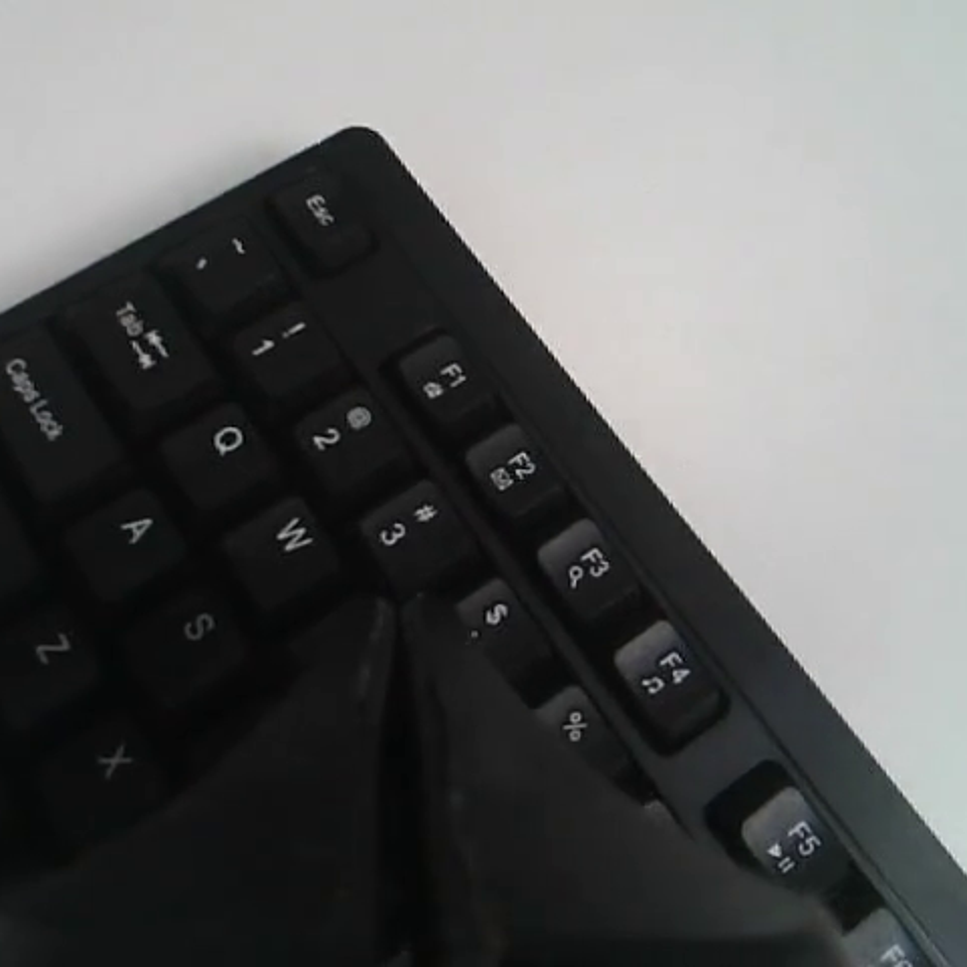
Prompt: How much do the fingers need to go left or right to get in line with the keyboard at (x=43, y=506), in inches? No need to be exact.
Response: Best guess: 2in to the left.

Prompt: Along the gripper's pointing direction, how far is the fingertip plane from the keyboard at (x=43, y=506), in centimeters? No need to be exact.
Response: Around 4cm to go.

